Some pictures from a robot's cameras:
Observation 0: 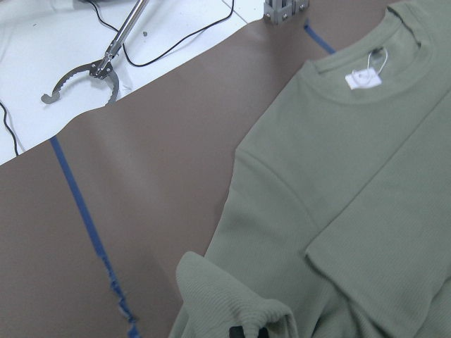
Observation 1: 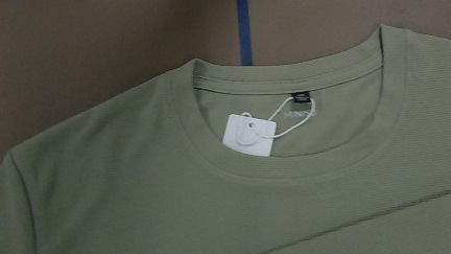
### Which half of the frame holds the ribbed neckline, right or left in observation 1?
right

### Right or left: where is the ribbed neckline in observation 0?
right

